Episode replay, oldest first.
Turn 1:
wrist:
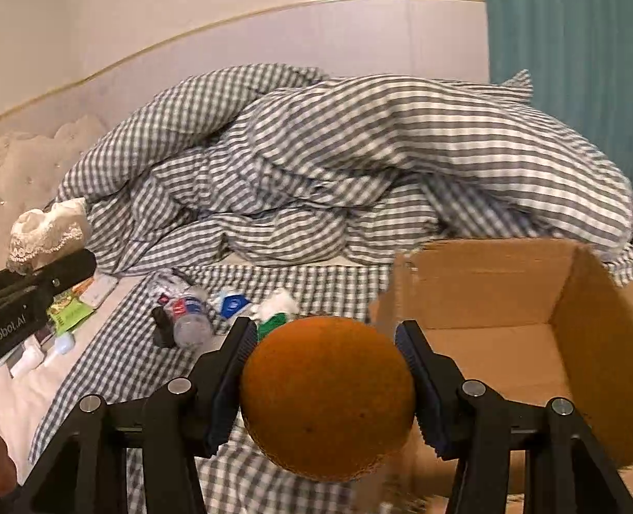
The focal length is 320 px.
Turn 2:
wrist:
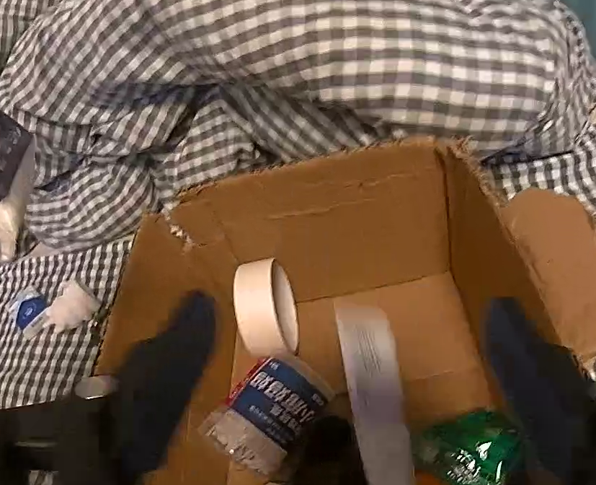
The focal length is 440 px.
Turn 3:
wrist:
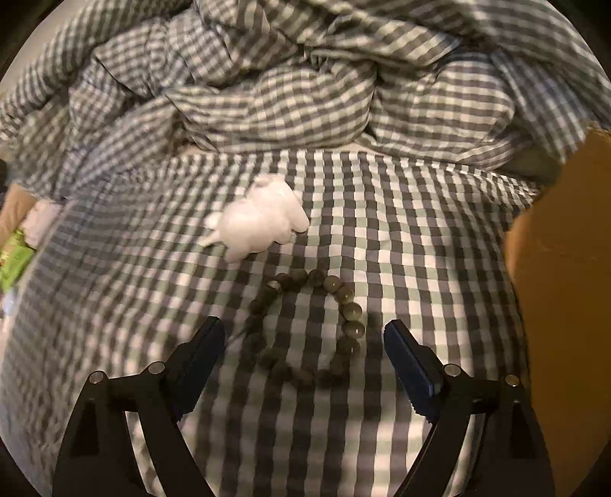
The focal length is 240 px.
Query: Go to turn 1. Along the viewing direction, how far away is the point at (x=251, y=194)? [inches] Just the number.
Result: 23.2
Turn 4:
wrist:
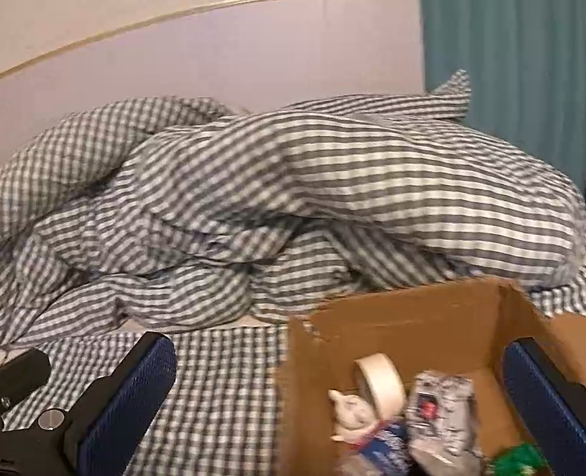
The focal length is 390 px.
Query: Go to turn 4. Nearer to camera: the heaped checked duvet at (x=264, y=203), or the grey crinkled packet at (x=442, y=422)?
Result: grey crinkled packet
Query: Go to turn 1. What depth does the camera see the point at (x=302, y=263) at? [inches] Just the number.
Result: 23.9
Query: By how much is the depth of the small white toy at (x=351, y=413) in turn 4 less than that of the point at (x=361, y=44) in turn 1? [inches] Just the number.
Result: 27.0
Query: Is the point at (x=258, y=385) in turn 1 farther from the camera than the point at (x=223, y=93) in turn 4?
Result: No.
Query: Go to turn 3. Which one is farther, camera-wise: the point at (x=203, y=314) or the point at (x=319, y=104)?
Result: point at (x=319, y=104)
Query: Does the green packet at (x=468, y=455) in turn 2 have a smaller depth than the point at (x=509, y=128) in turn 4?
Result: Yes.
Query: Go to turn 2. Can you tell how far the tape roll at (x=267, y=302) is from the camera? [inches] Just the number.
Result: 13.1
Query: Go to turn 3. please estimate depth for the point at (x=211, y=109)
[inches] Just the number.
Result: 9.0
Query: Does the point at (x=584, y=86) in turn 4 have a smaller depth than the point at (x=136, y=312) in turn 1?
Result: No.
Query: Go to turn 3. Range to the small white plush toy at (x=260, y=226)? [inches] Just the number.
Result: 6.2
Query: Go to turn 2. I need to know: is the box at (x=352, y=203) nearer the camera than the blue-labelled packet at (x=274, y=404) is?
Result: No.
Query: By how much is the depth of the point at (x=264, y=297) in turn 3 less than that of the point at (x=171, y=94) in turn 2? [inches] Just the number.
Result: 13.2
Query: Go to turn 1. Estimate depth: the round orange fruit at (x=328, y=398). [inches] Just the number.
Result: 3.1
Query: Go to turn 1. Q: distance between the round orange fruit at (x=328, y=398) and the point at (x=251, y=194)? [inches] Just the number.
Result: 21.6
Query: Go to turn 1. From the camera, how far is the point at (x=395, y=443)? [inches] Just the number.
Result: 3.1
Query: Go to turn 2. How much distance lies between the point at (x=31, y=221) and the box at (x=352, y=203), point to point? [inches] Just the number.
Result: 19.6
